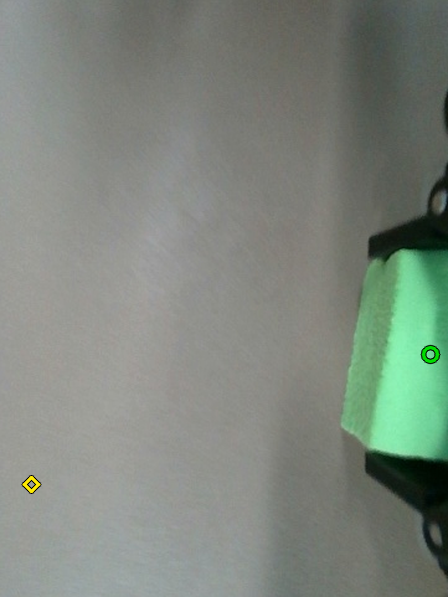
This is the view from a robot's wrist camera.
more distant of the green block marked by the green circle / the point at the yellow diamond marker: The point at the yellow diamond marker
